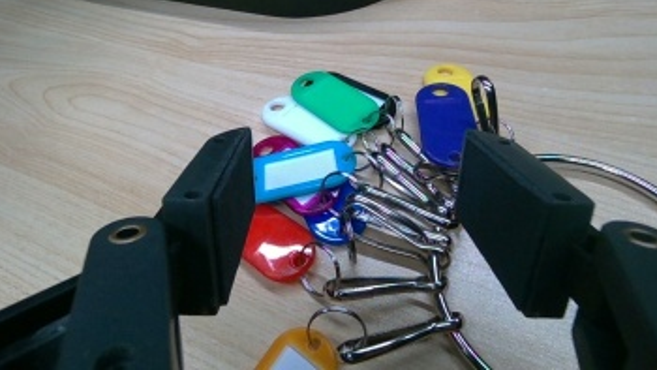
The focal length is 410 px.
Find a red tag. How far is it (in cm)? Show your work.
Position in the image: (276, 252)
Edges: (259, 271), (293, 221)
Size in the image = √((293 − 259)² + (271 − 221)²) = 60 px
True size ≈ 2.0 cm
Distance = focal length × true size / size in the image = 410 × 2.0 / 60 = 13.7 cm
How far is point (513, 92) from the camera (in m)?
0.177
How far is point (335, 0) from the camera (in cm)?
22.4
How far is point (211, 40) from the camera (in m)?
0.233
